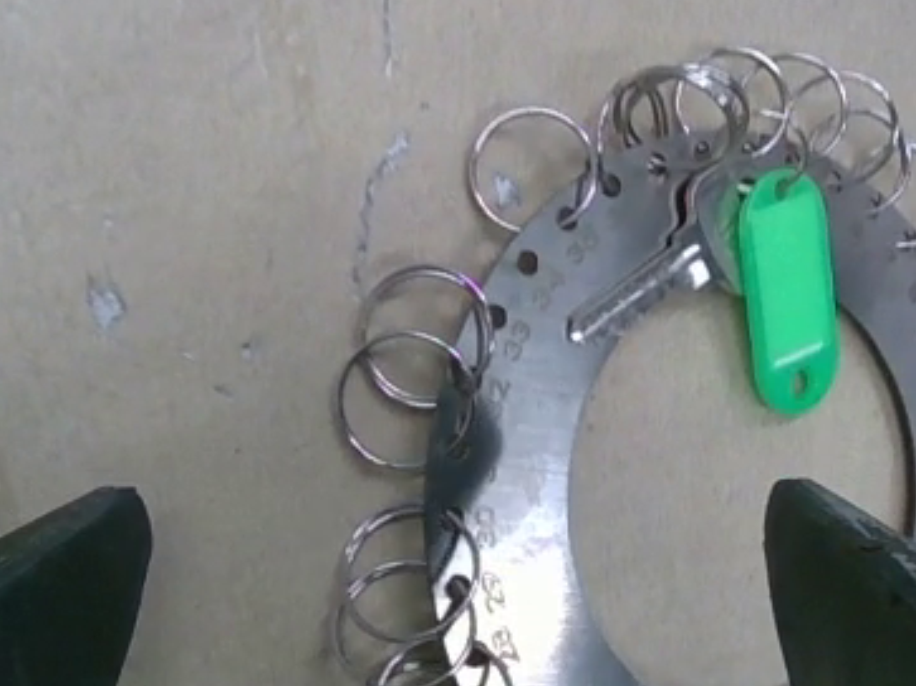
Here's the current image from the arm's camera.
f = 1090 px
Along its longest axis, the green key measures 0.05 m.
